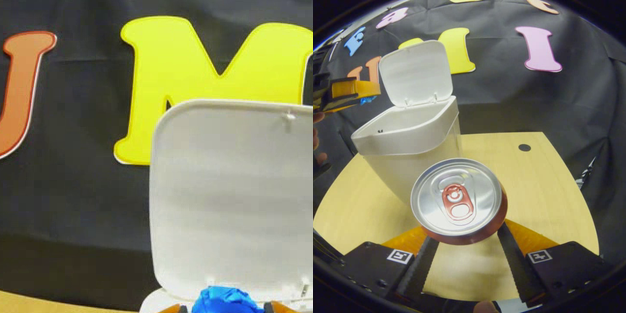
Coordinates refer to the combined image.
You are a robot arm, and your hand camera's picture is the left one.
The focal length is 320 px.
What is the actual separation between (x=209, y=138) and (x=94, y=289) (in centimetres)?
51.5

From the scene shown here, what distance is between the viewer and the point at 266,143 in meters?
0.21

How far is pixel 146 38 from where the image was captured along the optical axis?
0.50m

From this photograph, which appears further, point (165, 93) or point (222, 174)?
point (165, 93)

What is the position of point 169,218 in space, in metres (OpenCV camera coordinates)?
(0.010, 0.054, 0.235)

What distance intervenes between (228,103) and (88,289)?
0.55 metres

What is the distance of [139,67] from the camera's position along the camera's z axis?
509 millimetres

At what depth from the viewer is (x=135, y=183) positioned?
1.759 ft

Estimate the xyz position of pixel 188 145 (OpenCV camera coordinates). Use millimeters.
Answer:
(22, -9, 216)

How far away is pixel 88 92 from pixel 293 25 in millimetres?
382

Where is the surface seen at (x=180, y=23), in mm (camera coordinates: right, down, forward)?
(29, -263, 493)

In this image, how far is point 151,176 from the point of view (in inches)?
9.02

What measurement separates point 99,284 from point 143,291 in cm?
9.2

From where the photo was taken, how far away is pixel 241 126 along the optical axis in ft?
0.68

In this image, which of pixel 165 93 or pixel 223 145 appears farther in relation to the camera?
pixel 165 93

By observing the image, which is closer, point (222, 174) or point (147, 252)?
point (222, 174)

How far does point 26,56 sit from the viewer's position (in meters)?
0.52

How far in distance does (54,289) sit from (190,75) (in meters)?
0.55

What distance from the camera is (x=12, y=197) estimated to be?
55.3cm

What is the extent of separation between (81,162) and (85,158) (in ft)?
0.04

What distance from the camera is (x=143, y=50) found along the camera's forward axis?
1.655 feet
